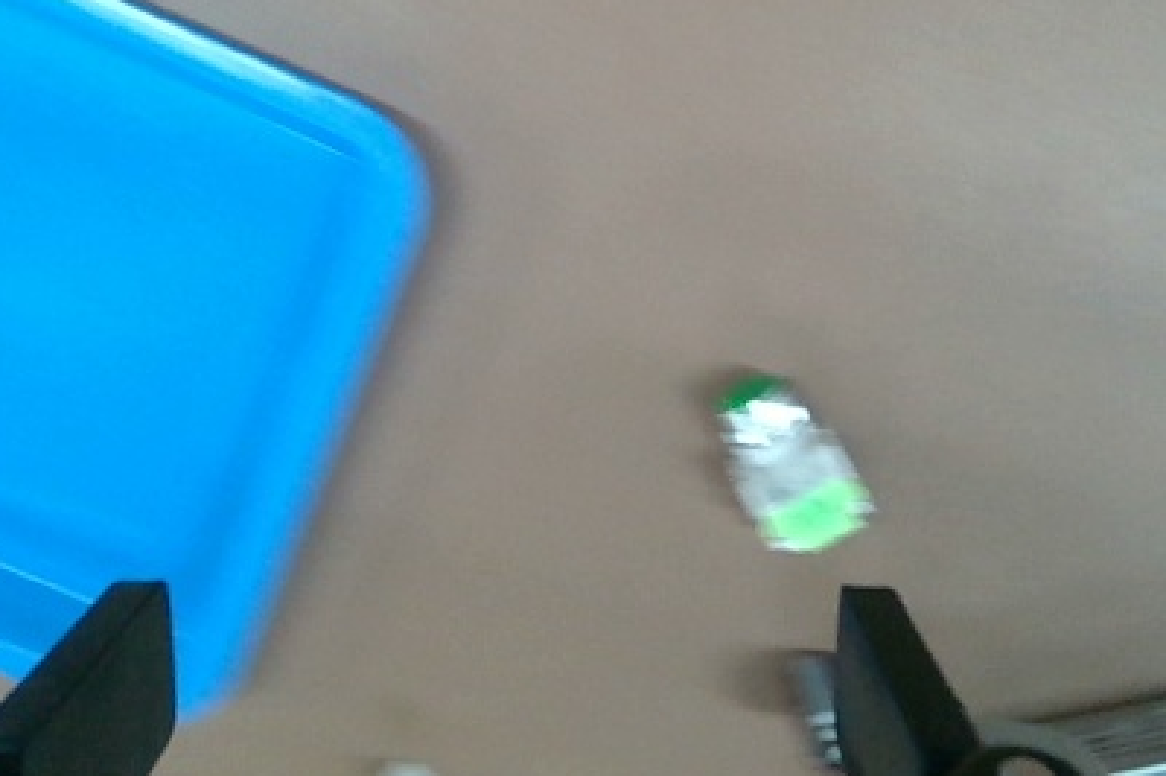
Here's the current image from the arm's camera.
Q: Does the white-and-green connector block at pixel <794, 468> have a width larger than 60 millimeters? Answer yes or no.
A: no
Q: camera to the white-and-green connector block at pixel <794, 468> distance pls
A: 421 millimeters
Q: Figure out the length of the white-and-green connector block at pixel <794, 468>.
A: 69 millimeters
